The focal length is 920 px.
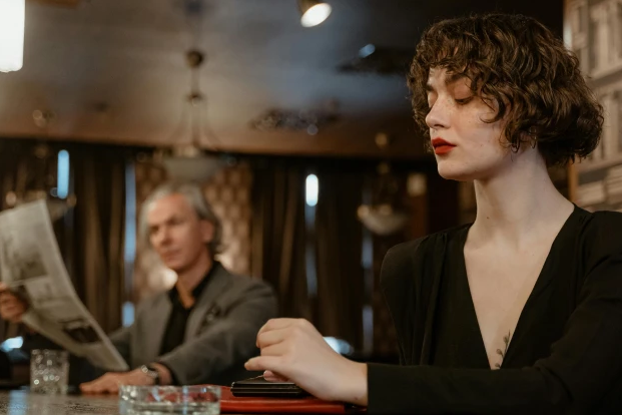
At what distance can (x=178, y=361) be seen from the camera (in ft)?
8.13

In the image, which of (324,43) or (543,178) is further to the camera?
(324,43)

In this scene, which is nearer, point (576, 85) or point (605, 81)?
point (576, 85)

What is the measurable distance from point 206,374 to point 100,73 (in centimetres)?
443

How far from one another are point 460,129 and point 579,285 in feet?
0.95

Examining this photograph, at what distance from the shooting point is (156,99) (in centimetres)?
727

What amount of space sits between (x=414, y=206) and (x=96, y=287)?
3357 millimetres

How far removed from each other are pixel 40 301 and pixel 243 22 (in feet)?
10.6

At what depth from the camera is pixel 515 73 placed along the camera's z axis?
54.5 inches

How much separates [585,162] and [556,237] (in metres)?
1.75

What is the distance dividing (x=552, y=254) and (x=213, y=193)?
331 inches

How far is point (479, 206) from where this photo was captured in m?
1.49

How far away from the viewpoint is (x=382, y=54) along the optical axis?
604 centimetres

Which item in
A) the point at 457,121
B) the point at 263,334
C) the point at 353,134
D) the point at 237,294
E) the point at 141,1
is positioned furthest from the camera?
the point at 353,134

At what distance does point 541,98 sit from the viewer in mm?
1401

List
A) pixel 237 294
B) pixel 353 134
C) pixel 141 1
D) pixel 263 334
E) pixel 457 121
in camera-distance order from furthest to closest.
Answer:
pixel 353 134 → pixel 141 1 → pixel 237 294 → pixel 457 121 → pixel 263 334

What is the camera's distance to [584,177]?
10.0ft

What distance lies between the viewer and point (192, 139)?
874cm

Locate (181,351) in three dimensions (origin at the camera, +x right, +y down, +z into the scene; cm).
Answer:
(-35, 39, 252)

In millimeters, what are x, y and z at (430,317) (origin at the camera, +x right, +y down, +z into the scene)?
(187, 172, 1451)

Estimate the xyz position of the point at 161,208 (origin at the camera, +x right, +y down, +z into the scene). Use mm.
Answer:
(-510, 2, 3164)

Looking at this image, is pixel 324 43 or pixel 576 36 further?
pixel 324 43

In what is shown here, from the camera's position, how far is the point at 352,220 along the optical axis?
32.5ft
